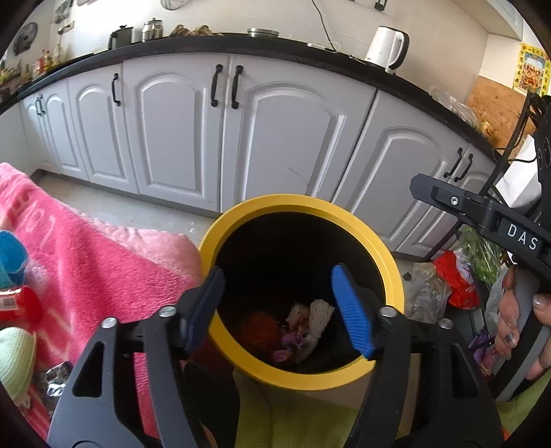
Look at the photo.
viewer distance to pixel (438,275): 68.1 centimeters.
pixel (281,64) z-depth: 43.1 centimeters.
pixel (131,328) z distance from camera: 6.5 centimeters.
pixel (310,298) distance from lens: 42.0 centimeters.
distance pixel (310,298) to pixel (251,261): 16.0 centimeters.
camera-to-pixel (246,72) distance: 45.5 centimeters.
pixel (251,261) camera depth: 35.8 centimeters.
